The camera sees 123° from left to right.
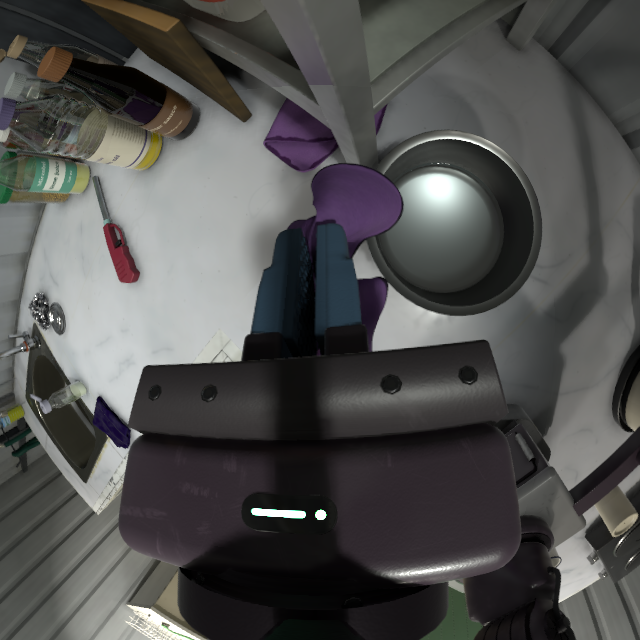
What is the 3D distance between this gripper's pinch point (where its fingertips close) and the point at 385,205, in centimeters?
7.6

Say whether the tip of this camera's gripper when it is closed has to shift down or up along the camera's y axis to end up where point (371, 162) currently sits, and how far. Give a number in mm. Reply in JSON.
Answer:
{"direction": "up", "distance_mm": 135}

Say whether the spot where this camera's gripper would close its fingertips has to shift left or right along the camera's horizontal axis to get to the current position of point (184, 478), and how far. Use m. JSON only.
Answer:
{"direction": "left", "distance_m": 0.029}

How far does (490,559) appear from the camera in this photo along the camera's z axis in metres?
0.04

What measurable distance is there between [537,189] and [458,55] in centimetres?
22.4

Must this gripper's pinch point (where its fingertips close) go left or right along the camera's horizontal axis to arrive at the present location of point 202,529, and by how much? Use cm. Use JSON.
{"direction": "left", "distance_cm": 2.3}

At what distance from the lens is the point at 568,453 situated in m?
0.37

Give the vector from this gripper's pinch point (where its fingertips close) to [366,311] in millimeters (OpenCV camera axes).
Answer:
(29, 21, 47)

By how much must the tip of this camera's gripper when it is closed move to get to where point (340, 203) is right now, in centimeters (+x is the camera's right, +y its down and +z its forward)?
(1.1, -3.0, 0.7)

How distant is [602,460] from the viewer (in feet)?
1.15

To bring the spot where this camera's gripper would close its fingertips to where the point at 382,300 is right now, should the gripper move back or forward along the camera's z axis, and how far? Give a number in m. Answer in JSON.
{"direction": "forward", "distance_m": 0.079}

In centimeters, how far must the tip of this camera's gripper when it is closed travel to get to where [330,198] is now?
3.3

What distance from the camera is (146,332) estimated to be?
1.578ft

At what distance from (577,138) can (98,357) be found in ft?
3.20

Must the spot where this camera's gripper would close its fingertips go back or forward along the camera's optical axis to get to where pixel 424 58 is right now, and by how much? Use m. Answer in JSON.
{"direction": "forward", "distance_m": 0.040}

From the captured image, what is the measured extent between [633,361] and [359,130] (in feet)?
1.77

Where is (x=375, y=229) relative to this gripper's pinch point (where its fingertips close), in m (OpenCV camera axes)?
(0.039, -0.035, 0.064)

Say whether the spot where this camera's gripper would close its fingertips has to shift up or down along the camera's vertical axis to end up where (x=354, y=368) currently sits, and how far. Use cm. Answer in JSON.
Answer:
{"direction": "down", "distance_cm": 3.7}

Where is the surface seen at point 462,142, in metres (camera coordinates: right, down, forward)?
(0.140, -0.175, 0.235)

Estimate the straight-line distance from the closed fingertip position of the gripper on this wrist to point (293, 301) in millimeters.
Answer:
43
